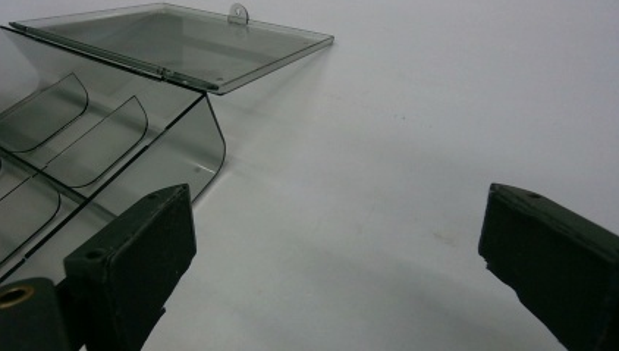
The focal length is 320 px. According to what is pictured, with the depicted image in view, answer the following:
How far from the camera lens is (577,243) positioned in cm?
6.4

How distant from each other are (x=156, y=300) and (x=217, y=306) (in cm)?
6.0

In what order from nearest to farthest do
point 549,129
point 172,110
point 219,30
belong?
point 549,129 < point 172,110 < point 219,30

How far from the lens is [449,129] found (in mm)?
171

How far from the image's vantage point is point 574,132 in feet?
0.53

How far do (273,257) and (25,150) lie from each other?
177mm

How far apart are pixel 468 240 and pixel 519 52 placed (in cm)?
14.8

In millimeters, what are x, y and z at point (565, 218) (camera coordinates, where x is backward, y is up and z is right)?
(-70, -9, 56)

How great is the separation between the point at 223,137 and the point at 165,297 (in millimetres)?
123

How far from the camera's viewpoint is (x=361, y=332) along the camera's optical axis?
0.12 metres

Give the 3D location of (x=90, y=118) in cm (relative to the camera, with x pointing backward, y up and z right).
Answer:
(-20.8, 3.8, -14.5)

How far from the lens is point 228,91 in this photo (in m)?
0.15

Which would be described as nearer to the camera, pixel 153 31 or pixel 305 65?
pixel 305 65

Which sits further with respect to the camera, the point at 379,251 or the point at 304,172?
the point at 304,172

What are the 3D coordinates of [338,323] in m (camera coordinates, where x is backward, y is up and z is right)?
(-0.118, -0.055, 0.011)

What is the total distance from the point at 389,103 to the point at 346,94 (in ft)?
0.09

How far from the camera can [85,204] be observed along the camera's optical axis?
0.522 ft

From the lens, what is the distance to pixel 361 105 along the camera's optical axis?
0.626 feet

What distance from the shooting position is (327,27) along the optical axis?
0.25 m

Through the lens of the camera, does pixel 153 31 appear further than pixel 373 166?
Yes

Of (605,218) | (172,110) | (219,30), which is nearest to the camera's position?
(605,218)

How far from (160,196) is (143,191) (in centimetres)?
9.9

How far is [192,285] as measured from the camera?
132mm
